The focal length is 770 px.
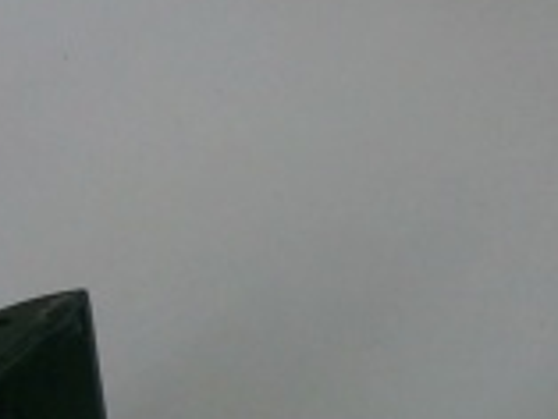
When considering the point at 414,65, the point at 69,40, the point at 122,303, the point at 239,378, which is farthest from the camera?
the point at 69,40

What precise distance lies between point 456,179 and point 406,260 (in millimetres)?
36

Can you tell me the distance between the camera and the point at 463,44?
0.935ft

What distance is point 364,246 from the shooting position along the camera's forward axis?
0.735ft

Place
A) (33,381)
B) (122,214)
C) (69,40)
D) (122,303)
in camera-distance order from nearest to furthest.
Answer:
1. (33,381)
2. (122,303)
3. (122,214)
4. (69,40)

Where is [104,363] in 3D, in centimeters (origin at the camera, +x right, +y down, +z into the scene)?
(-4.5, 4.1, 21.1)

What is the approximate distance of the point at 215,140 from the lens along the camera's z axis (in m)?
0.267

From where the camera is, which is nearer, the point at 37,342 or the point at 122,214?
the point at 37,342

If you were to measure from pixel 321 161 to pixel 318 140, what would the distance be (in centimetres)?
1.1

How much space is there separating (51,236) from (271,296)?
0.240ft

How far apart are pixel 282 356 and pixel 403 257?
0.046m

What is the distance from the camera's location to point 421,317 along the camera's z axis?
204 mm

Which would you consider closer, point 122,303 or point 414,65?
point 122,303

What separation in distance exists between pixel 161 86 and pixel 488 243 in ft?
0.447

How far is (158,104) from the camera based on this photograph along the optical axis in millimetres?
284

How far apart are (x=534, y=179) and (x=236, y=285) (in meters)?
0.097

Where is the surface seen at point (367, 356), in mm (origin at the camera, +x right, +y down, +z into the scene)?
(23, 38, 198)

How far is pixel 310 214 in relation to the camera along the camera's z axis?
0.236 m

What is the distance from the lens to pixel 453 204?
23.1 cm

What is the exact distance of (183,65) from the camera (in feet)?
0.979

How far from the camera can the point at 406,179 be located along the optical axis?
0.241 metres

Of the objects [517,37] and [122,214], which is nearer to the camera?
[122,214]

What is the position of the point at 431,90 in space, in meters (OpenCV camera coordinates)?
(0.054, -0.042, 0.269)
